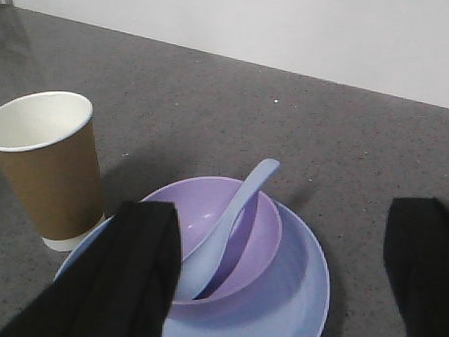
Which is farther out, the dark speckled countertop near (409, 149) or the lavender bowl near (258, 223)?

the dark speckled countertop

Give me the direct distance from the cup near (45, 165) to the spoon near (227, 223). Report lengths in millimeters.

157 millimeters

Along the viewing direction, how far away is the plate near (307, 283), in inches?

16.3 inches

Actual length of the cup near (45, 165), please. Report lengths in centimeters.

13.8 centimeters

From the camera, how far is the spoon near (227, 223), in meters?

0.428 meters

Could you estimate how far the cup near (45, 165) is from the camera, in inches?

15.7 inches

